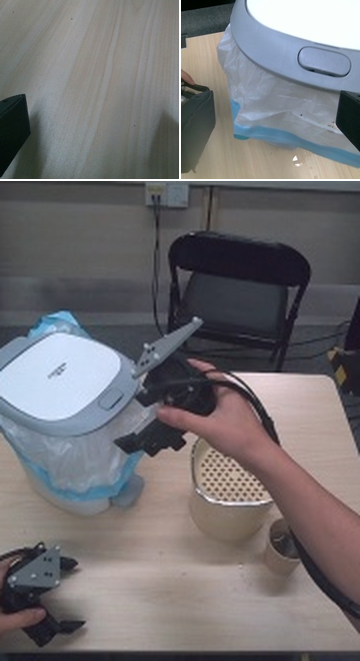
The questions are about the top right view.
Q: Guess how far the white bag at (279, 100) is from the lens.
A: About 156 mm
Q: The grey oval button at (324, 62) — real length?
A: About 41 mm
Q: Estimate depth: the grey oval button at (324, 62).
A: About 127 mm
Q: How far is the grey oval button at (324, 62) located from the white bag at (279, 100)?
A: About 55 mm
